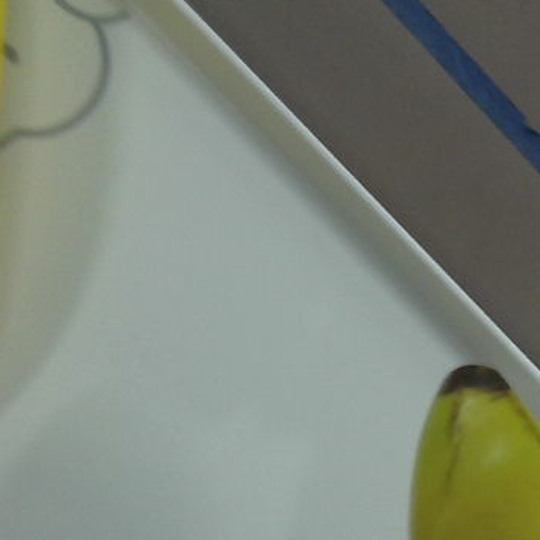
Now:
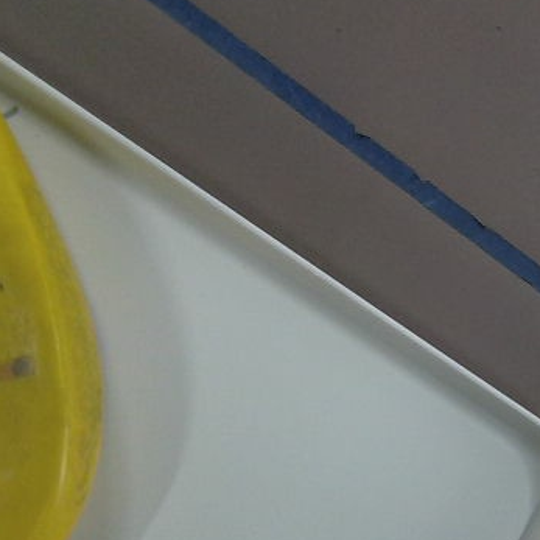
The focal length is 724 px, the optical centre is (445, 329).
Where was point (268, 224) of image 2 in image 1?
[396, 217]
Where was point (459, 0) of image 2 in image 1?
out of view
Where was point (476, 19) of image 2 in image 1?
out of view
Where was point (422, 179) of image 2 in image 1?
out of view
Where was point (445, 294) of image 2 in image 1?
out of view
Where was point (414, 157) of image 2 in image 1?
out of view
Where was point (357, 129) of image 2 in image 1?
[528, 124]
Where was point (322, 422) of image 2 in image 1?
hidden
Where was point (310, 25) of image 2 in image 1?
out of view
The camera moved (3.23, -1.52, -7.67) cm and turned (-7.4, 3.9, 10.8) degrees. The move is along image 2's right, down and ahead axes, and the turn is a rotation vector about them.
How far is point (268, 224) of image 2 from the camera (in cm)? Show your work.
Same point in image 1: (396, 217)
Lens distortion: small
Corrected for the turn = (396, 217) rotated by (7.4, -3.9, -10.8) degrees = (314, 134)
Disparity in y = 134 - 224 = -90 px
Pixels from centre = 134 - 329 = -195 px
Depth = (focal length * move down - pixels from centre * move ahead) / disparity = (724 * (-1.52) - (-195) * (-7.67)) / (-90) = (-1100.48 - 1495.65) / (-90) = -2596.13 / (-90) = 28.8 cm
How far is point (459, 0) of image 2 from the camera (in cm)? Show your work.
Same point in image 1: out of view, so can't triangulate
Depth: about 31.5 cm
